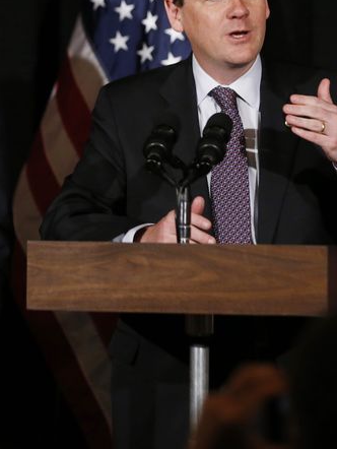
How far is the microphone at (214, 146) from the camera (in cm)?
483.2
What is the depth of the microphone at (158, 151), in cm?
493.4
